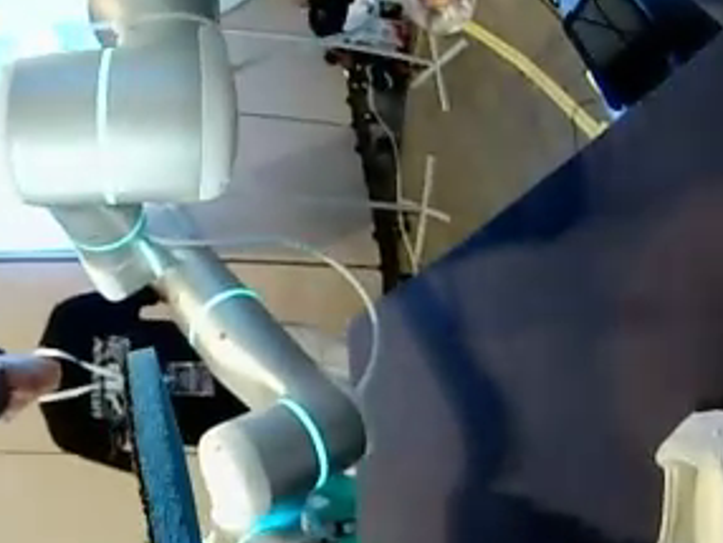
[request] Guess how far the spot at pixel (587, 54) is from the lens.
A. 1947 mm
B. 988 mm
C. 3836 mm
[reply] B
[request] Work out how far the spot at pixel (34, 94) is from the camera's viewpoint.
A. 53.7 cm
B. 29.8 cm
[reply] B
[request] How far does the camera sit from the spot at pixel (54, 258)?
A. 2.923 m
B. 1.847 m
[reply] B
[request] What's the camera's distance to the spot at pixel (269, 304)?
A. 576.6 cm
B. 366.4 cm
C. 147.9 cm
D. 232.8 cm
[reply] D
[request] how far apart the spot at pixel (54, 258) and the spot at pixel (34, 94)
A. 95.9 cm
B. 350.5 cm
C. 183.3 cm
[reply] C
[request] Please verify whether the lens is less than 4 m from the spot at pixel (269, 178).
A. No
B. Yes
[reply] B
